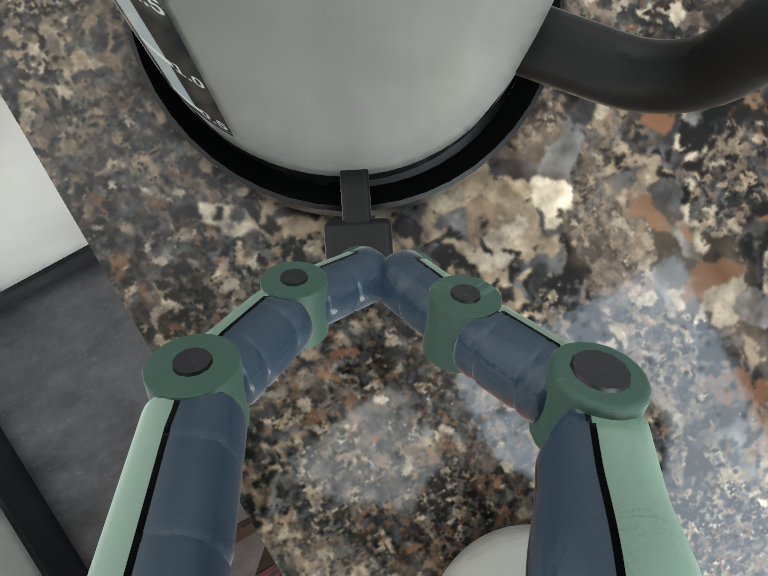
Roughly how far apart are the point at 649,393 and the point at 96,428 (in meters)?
1.29

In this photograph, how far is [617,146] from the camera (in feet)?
0.76

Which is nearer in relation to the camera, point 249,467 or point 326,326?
point 326,326

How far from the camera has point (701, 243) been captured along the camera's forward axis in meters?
0.24

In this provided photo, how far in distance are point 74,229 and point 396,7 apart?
0.98m

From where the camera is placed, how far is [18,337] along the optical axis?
1.10 meters

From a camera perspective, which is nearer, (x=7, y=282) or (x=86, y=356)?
(x=7, y=282)

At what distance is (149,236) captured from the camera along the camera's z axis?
223 millimetres

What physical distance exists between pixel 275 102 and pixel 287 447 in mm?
158

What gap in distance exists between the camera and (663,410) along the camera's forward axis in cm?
23.8

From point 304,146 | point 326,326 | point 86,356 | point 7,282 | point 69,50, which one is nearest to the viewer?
point 326,326

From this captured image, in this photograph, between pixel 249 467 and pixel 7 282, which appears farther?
pixel 7 282

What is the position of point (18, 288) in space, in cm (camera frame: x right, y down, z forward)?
(-74.3, 0.1, 100.4)

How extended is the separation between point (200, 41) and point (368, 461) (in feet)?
0.61

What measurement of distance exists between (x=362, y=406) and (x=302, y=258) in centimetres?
7.4

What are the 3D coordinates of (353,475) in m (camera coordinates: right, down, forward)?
(-0.014, 0.088, 0.231)

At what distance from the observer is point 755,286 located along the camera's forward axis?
23.8 centimetres

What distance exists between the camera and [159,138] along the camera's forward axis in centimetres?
22.2

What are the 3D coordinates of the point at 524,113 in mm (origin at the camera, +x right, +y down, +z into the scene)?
(59, -73, 207)

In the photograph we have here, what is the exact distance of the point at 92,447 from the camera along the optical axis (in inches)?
44.02

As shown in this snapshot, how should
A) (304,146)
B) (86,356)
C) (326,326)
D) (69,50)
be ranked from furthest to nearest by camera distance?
(86,356)
(69,50)
(304,146)
(326,326)

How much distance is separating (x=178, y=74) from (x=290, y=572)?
0.21 meters

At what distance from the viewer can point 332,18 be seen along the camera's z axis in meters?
0.09
